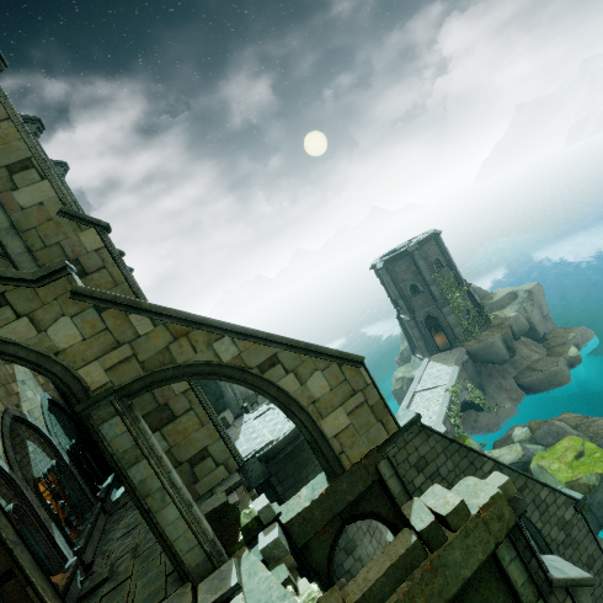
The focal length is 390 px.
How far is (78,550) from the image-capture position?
1278 centimetres

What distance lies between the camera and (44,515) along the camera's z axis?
1247 centimetres

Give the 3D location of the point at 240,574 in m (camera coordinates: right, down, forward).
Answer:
(-1.29, 5.94, 8.94)

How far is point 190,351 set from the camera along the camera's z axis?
31.4 ft

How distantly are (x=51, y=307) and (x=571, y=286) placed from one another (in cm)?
7270

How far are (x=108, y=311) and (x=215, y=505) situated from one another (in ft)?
22.3

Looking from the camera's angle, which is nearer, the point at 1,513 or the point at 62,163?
the point at 1,513

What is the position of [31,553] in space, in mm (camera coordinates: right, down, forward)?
(-5684, 5325, 8962)

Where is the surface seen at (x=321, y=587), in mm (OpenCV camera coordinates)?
(551, 7107, 10083)

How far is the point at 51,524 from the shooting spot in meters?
12.5

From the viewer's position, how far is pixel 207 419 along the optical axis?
13.6 m

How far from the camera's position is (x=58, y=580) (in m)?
11.3

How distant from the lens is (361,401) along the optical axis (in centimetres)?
1076

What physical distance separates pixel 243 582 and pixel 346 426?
4045 mm

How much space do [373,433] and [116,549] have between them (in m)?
9.16

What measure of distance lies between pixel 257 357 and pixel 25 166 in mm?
9676

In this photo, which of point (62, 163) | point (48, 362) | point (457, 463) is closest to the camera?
point (48, 362)

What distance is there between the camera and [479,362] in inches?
1297

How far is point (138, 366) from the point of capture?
362 inches

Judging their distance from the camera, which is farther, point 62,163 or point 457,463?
point 62,163

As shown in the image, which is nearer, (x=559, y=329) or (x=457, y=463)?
(x=457, y=463)

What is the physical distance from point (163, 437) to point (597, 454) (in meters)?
20.1

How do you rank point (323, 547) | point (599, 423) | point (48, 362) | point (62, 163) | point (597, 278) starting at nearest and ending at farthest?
point (48, 362) → point (323, 547) → point (62, 163) → point (599, 423) → point (597, 278)
